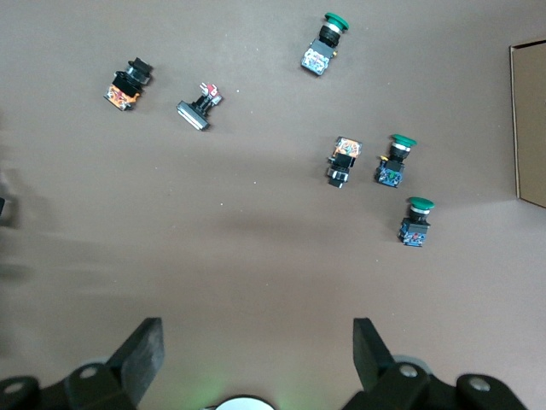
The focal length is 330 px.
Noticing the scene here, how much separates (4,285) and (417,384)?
0.739m

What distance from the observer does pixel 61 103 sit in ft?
1.655

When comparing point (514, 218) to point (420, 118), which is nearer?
point (420, 118)

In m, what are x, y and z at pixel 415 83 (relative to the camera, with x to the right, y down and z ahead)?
(0.210, -0.185, 0.493)

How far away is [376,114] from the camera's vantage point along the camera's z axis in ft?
1.662

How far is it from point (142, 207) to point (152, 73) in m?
0.214

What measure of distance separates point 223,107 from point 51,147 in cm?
28.6

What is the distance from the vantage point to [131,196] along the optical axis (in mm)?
547

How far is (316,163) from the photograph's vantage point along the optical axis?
0.529 meters

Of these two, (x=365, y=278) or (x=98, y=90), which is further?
(x=365, y=278)

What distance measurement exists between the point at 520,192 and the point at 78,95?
0.717 m

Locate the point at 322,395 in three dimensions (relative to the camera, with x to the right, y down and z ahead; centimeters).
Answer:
(9.7, 38.3, 66.6)

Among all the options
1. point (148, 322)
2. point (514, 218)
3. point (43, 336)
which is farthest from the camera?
point (43, 336)

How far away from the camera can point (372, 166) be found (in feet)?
1.741

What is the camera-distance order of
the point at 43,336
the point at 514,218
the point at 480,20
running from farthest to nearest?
the point at 43,336, the point at 514,218, the point at 480,20

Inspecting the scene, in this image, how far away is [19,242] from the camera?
1.879ft

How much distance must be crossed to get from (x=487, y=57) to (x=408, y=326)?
0.470 m

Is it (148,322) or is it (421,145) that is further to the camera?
(421,145)

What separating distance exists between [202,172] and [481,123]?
446 mm

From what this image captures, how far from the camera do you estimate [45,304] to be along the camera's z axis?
609 mm

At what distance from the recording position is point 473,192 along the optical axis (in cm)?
54.2

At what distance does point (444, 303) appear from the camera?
60.3 cm

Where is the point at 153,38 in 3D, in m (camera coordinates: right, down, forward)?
(-0.177, -0.244, 0.477)
